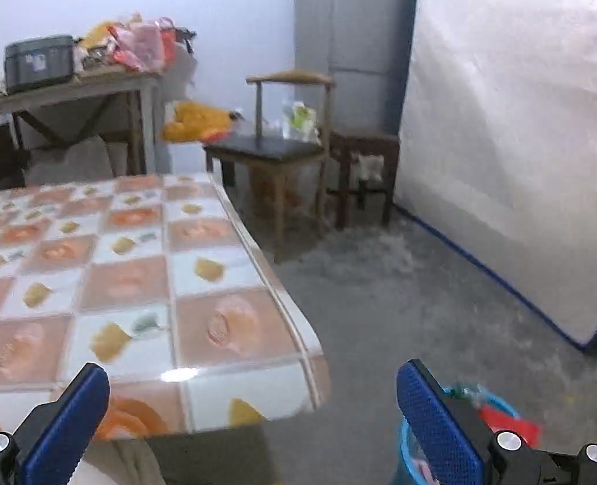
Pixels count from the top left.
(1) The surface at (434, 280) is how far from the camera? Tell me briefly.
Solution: About 1.35 meters from the camera.
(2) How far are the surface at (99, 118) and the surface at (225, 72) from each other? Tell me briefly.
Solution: Looks like 0.89 meters.
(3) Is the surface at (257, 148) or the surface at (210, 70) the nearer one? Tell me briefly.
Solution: The surface at (257, 148) is closest.
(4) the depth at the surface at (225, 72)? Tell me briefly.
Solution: Looks like 2.18 meters.
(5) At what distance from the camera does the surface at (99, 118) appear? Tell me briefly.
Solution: That's 1.73 meters.
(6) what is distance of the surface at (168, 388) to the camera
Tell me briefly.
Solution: It's 0.24 meters away.
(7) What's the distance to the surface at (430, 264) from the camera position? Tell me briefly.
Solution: Somewhere near 1.47 meters.
